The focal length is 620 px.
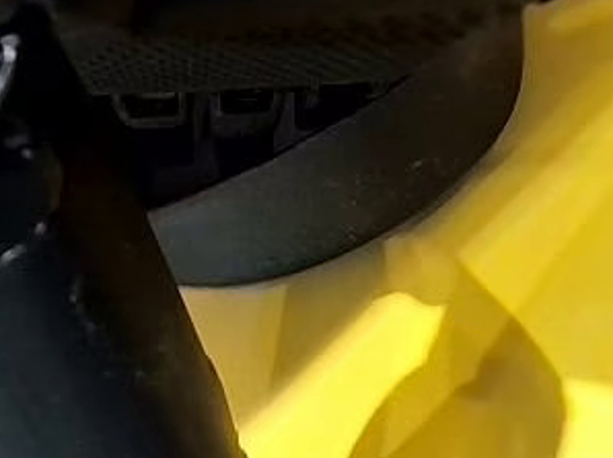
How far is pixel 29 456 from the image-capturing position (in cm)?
6.2

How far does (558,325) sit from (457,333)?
0.061 feet

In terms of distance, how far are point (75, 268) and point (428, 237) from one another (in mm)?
102

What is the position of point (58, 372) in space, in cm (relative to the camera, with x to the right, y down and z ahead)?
(-2.6, 1.5, 6.1)

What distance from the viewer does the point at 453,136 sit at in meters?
0.15

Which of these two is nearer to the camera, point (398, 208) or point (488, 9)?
point (488, 9)

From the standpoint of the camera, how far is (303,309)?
0.15m

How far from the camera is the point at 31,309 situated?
0.06m

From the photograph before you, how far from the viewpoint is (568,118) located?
0.16 m

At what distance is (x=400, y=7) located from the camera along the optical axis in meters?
0.06

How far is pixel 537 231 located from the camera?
14.7 cm

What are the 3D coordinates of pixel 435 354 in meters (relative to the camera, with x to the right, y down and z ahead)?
(0.027, 0.027, 0.139)

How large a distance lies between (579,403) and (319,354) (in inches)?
2.06

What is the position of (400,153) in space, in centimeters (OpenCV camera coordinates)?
(1.9, -1.5, 14.0)

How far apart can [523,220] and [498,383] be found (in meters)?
0.04

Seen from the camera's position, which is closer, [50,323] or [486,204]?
[50,323]

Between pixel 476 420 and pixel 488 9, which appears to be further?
pixel 476 420

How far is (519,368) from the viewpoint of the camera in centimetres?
13.3

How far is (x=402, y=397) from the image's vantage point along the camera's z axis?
0.14 meters

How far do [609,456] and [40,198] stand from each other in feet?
0.36

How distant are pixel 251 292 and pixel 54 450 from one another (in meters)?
0.09
